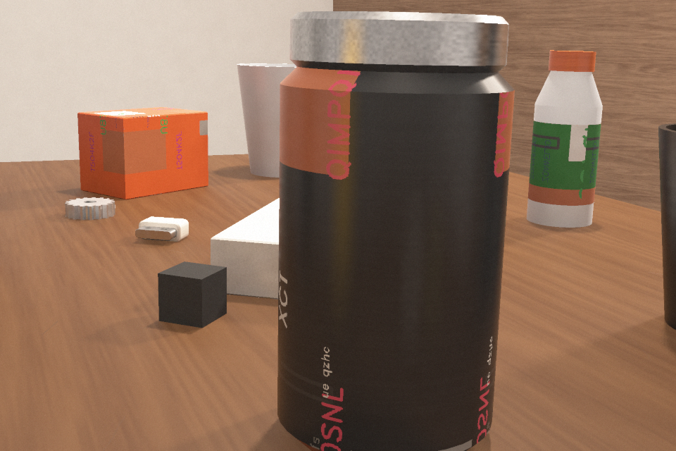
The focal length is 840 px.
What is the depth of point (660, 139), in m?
0.363
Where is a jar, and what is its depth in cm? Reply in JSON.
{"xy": [391, 228], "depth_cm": 22.0}
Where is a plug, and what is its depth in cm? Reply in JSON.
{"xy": [163, 229], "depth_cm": 49.7}
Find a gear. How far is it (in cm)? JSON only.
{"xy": [89, 208], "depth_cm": 55.3}
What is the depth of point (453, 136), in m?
0.218
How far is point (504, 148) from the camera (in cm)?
23.3
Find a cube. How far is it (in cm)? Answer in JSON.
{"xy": [192, 294], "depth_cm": 35.4}
